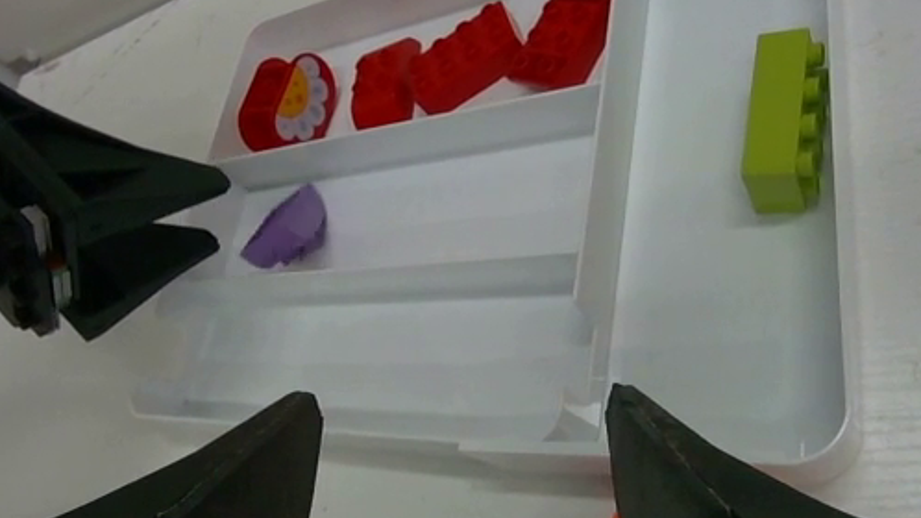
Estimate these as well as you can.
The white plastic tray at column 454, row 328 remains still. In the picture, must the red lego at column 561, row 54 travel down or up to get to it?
down
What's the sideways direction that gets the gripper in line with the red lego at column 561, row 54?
right
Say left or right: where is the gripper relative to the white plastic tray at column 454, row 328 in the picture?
right
